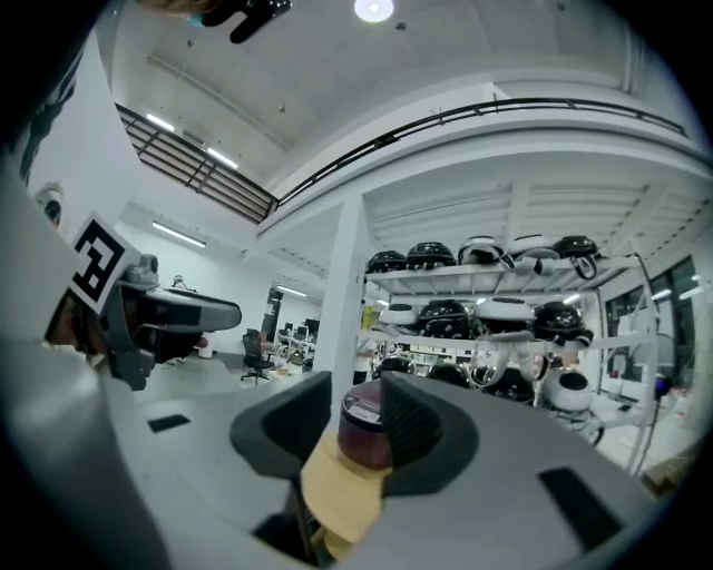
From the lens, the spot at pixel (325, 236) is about 2695 mm away.
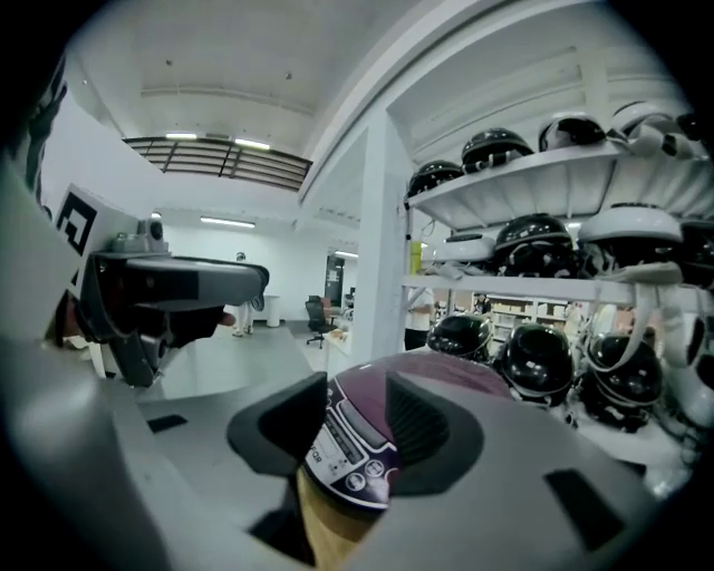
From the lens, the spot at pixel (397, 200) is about 881 mm away.
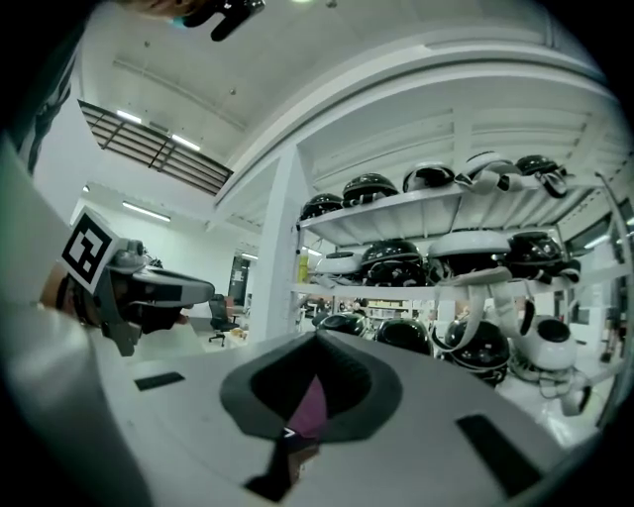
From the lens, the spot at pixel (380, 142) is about 1253 mm away.
